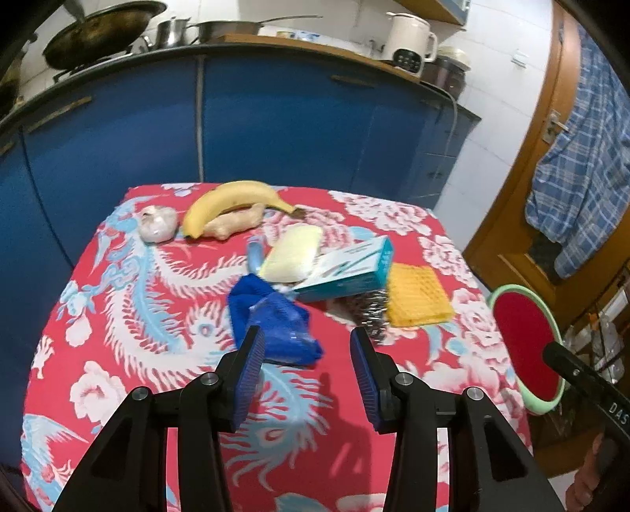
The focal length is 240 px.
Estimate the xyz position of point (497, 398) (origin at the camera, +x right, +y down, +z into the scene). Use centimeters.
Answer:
(20.9, 14.3, 18.0)

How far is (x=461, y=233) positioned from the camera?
1.21 metres

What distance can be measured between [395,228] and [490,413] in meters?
0.33

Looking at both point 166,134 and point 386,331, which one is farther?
point 166,134

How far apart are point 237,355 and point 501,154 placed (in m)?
1.37

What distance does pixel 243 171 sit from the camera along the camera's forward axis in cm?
52.1

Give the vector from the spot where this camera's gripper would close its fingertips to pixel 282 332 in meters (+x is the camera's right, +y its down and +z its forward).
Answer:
(-0.020, 0.013, 0.048)

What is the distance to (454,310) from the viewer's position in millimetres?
260

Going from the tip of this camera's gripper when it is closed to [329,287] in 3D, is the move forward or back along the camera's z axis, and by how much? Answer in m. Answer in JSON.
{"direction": "forward", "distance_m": 0.074}

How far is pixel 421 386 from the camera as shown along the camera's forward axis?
0.07m

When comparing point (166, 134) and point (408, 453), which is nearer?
point (408, 453)

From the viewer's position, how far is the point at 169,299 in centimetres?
21.1

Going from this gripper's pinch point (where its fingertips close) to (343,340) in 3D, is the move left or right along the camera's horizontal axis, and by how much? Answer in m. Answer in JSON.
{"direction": "right", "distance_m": 0.031}

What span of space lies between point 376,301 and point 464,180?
1275mm

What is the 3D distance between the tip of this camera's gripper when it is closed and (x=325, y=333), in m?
0.09

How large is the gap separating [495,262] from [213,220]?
1.36 m

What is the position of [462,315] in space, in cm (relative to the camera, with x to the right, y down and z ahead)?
(19.1, 5.7, 25.7)

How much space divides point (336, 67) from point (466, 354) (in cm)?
61.3

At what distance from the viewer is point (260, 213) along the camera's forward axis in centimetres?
30.6

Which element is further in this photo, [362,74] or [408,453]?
[362,74]

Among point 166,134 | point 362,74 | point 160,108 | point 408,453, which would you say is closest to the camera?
point 408,453

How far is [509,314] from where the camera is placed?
36.7 cm

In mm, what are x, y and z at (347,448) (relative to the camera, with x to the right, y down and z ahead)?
(28, 137, 147)

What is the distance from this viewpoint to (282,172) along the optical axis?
0.58 m

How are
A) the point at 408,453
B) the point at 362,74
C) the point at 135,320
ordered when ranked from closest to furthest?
the point at 408,453
the point at 135,320
the point at 362,74

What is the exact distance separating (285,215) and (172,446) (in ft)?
0.98

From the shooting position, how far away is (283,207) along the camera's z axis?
326 mm
